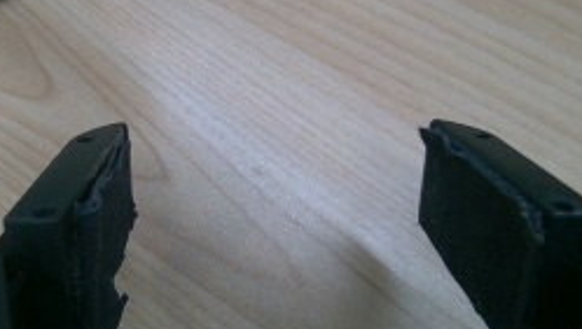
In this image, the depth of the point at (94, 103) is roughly 5.2 in.
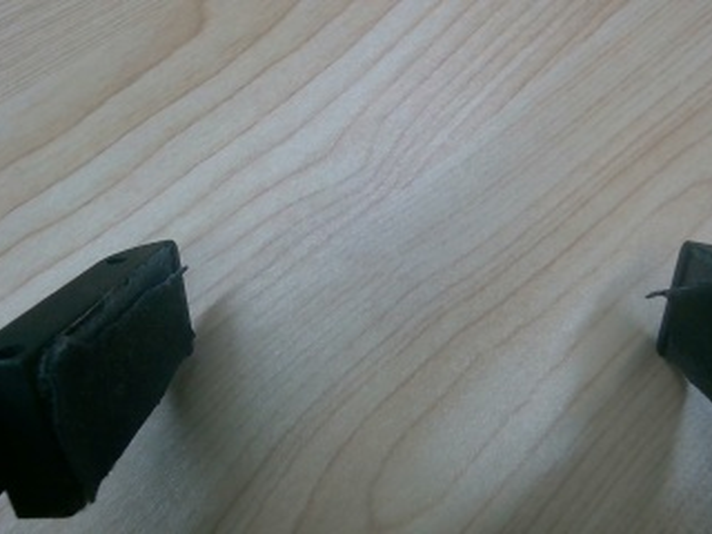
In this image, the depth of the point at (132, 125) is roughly 4.7 in.
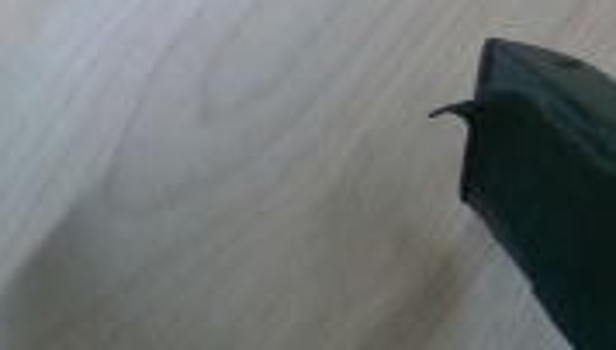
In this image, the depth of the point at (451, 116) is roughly 4.9 in.
